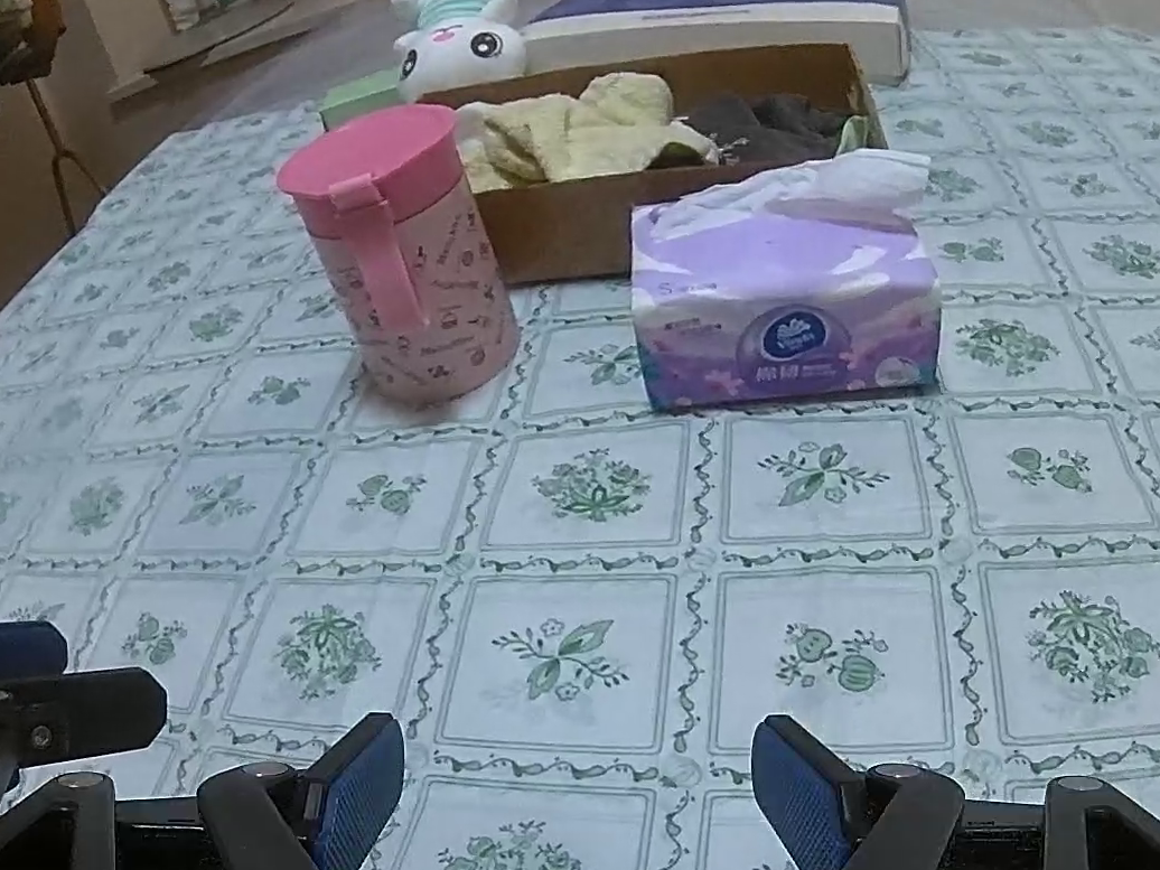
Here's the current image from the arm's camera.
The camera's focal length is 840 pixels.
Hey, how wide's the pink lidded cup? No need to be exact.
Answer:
The breadth of the pink lidded cup is about 8 cm.
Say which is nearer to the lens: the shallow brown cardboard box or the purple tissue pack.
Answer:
Of the shallow brown cardboard box and the purple tissue pack, the shallower in depth is the purple tissue pack.
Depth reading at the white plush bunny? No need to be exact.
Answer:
The distance from the camera to the white plush bunny is 64 cm.
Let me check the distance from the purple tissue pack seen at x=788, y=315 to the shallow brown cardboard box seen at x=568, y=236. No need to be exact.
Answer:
The estimated distance from the shallow brown cardboard box to the purple tissue pack is 17 cm.
